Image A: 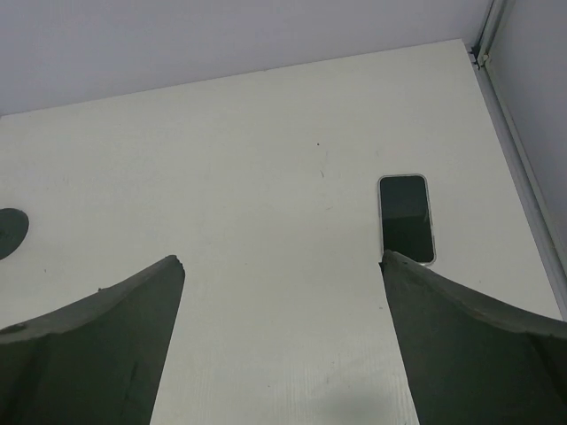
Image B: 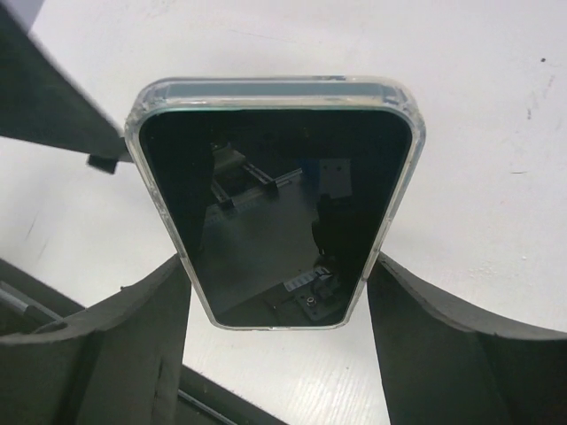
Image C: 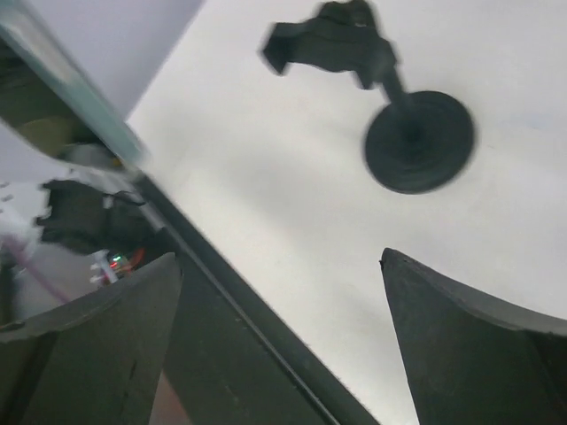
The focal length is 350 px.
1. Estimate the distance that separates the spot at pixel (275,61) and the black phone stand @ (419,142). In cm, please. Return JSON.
{"estimate_cm": 19.1}
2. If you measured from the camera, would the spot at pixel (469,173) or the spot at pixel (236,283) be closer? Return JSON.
{"estimate": "spot at pixel (469,173)"}
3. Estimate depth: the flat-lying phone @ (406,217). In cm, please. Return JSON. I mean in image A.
{"estimate_cm": 51.8}
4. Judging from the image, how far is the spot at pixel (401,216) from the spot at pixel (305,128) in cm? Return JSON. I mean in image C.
{"estimate_cm": 17.4}
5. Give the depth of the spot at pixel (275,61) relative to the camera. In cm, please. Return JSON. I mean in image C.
{"estimate_cm": 22.2}
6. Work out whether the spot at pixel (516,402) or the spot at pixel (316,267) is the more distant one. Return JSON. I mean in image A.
{"estimate": "spot at pixel (316,267)"}
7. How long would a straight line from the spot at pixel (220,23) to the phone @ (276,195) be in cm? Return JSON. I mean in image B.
{"estimate_cm": 49.6}
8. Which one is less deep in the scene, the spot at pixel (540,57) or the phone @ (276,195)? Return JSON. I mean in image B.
{"estimate": "phone @ (276,195)"}
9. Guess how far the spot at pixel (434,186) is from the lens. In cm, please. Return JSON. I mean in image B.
{"estimate_cm": 38.5}
